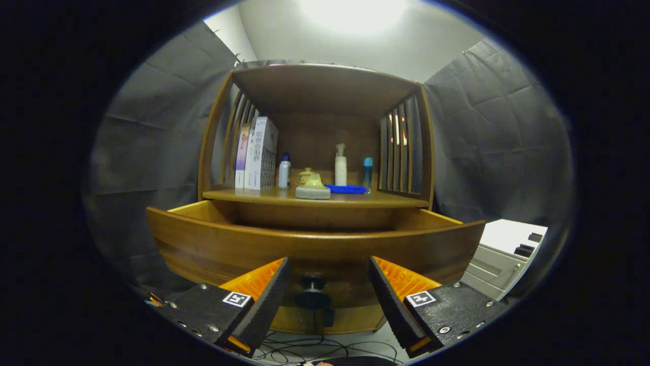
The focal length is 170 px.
(1) What is the distance between the camera and the spot at <220, 245>? Report lengths in centimeters.
Solution: About 14.5 cm from the camera.
(2) Give me the depth of the spot at <254, 245>. Report lengths in centimeters.
Solution: Roughly 14.7 cm.
(3) What's the range from the camera to the spot at <312, 252>? Report lengths in centimeters.
Solution: 15.1 cm, roughly.
(4) need distance the spot at <254, 245> to the spot at <361, 206>
Report lengths in centimeters.
Solution: Close to 22.9 cm.
(5) From this vantage point, how far off is the spot at <364, 132>? Report lengths in centimeters.
Solution: The camera is 66.4 cm from the spot at <364, 132>.
(6) If I'm looking through this camera, how far away is the spot at <329, 134>? Report lengths in centimeters.
Solution: Roughly 65.1 cm from the viewpoint.
